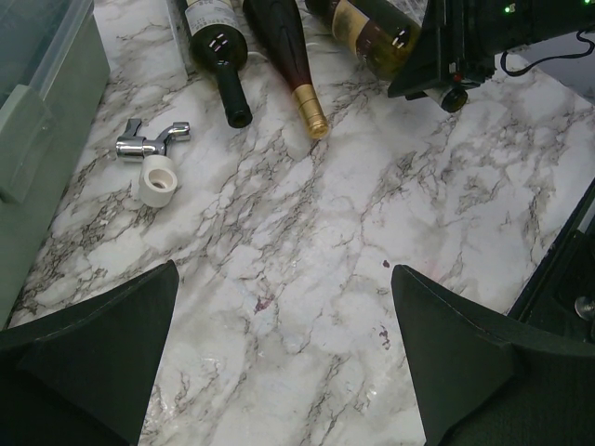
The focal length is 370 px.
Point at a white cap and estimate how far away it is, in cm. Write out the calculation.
Location: (158, 181)
Edges: (156, 207), (160, 155)
Apparent size = sqrt((160 - 156)^2 + (207 - 155)^2) = 52 px
Physical size ≈ 5.7 cm
Distance = focal length * physical size / apparent size = 370 * 5.7 / 52 = 40.6 cm
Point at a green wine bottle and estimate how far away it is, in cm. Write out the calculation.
Location: (218, 42)
Edges: (199, 66), (246, 59)
Apparent size = sqrt((246 - 199)^2 + (66 - 59)^2) = 48 px
Physical size ≈ 6.0 cm
Distance = focal length * physical size / apparent size = 370 * 6.0 / 48 = 46.2 cm
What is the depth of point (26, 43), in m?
0.321
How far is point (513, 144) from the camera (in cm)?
51.7
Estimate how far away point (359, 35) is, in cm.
45.2
